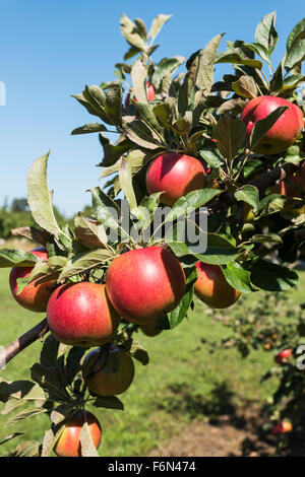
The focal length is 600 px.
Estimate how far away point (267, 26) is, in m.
0.74
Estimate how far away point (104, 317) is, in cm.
58.0
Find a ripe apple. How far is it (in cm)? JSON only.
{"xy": [144, 283], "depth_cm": 55.2}
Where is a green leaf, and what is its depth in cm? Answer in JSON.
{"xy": [41, 196], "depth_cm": 62.2}
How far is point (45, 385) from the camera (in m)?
0.73
